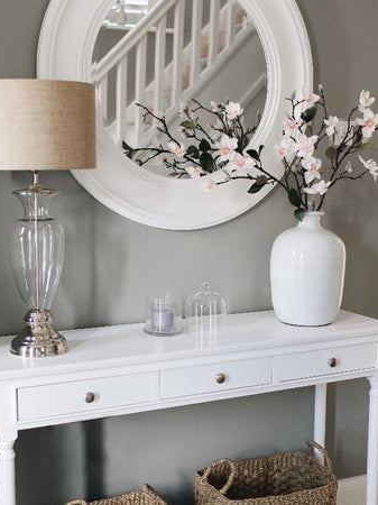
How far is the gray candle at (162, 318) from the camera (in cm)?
220.7
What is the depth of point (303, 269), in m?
2.320
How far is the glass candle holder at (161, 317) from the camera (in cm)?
222.3
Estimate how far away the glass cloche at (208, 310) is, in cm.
239.6
